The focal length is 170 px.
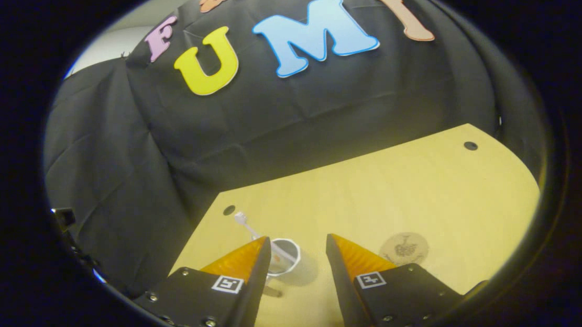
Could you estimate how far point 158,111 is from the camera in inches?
27.03

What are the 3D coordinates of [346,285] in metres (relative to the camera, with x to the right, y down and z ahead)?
(0.033, 0.080, 0.072)

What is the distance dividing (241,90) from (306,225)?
544 mm

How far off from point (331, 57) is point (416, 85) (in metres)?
0.284

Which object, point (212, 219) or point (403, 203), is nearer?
point (403, 203)

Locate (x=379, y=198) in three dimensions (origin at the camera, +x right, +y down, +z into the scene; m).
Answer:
(0.200, 0.086, 0.347)

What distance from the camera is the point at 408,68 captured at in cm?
36.3

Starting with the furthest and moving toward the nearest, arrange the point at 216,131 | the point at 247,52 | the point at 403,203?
the point at 216,131 → the point at 247,52 → the point at 403,203

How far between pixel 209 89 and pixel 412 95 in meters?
0.729

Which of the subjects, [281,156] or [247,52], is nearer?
[247,52]

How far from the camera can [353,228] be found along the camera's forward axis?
11.99 inches

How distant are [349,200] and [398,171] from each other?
165mm

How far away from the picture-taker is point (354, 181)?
0.446m

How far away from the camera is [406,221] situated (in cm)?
25.5

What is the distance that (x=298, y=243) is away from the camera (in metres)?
0.324

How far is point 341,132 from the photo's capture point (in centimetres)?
55.1

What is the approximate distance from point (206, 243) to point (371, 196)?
1.711ft

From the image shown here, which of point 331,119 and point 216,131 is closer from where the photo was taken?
point 331,119

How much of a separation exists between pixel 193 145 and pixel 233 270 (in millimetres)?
807

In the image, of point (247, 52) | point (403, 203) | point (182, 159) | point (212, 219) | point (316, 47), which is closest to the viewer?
point (403, 203)

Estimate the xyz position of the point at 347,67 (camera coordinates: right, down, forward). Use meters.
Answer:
(0.170, -0.334, 0.428)

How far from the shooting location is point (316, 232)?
1.108 ft

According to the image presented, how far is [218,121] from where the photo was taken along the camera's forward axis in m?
0.646
